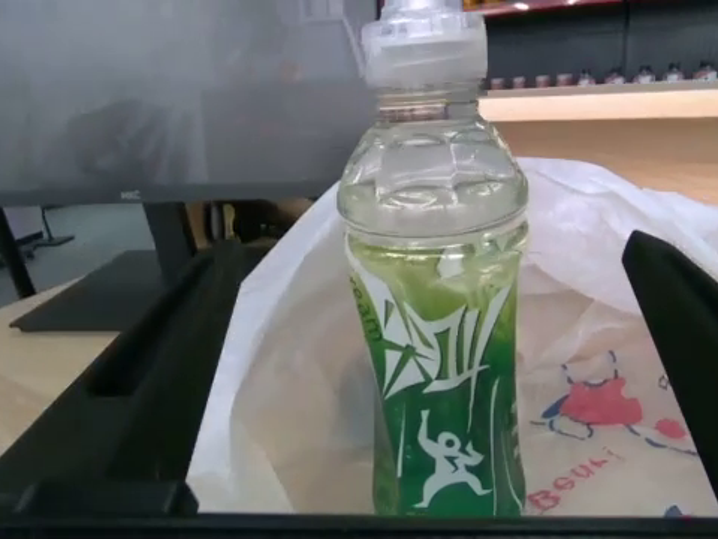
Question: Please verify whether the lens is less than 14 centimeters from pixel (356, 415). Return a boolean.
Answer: False

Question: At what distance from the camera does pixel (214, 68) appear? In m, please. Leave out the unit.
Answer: 0.450

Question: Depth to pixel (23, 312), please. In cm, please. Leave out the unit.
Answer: 54.8

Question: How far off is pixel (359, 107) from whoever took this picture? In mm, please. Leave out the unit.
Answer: 420

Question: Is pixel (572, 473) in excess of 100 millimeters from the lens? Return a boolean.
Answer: True

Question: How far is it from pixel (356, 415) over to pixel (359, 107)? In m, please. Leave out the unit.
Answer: 0.262

